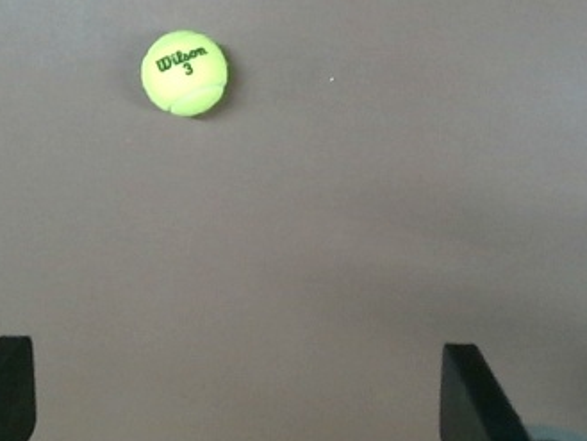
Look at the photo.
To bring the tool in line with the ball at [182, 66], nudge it left.
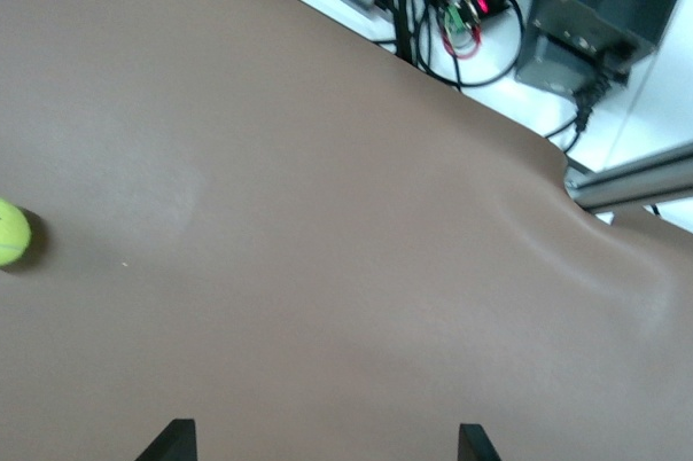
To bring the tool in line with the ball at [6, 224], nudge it left.
